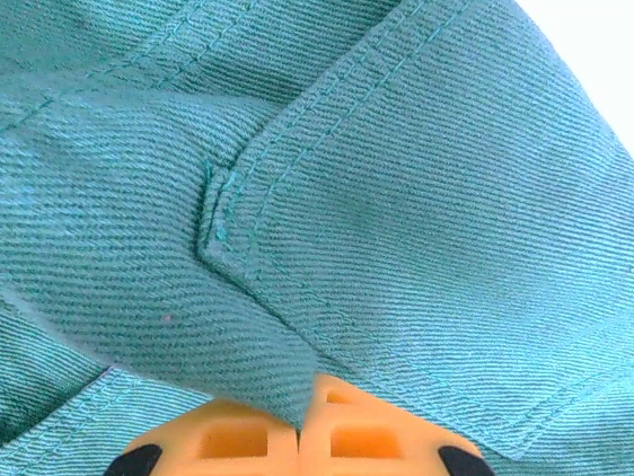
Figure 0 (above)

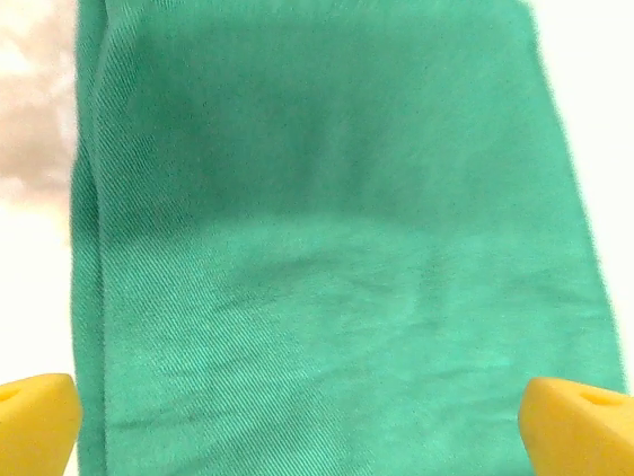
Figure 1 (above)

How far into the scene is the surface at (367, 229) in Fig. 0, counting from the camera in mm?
It's about 113mm away.

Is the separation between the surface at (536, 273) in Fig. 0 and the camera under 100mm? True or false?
false

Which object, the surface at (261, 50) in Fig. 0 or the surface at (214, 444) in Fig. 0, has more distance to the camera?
The surface at (261, 50) in Fig. 0, I'd say.

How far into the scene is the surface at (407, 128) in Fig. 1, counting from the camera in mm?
217mm, roughly.

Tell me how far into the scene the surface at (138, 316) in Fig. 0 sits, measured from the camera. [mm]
It's roughly 70mm from the lens.

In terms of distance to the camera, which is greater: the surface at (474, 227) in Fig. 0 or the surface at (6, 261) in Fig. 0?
It's the surface at (474, 227) in Fig. 0.

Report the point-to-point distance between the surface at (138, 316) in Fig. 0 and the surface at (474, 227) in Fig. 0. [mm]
approx 88mm

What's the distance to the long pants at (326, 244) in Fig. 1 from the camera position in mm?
I'd estimate 209mm.

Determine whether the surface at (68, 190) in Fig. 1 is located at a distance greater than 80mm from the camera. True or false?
true

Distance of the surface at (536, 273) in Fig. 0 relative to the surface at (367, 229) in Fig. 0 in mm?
They're about 53mm apart.

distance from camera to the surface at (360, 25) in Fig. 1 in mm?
Somewhere near 219mm.

